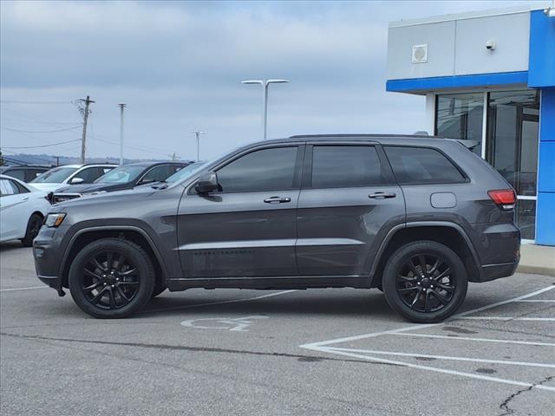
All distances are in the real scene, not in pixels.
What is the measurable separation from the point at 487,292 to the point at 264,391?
16.8 feet

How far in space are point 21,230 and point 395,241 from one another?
397 inches

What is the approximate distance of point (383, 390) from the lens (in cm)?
514

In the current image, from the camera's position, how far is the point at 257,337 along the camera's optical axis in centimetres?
679

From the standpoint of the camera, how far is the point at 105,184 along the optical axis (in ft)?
49.1

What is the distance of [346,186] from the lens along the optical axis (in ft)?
24.4

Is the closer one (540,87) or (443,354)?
(443,354)

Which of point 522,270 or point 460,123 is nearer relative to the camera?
point 522,270

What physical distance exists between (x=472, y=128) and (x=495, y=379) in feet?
34.9

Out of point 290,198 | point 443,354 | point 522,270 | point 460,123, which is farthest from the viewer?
point 460,123

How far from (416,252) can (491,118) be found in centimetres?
861

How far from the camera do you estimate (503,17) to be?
1387cm

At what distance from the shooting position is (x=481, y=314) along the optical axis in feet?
26.0

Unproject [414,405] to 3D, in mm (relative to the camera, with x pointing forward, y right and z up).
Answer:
(4816, 938, -1346)

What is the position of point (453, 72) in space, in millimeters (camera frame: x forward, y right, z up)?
(14578, 3644, 2802)

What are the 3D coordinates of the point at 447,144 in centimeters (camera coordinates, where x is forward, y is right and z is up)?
(766, 184, 69)

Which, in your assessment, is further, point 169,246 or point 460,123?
point 460,123

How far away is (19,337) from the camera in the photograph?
22.7 ft

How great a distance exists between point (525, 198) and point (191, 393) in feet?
36.4

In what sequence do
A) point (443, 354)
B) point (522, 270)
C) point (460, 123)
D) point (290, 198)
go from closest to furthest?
point (443, 354), point (290, 198), point (522, 270), point (460, 123)

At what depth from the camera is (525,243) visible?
1429cm

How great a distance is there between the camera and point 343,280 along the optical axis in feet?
24.1

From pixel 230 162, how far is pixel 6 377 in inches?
125
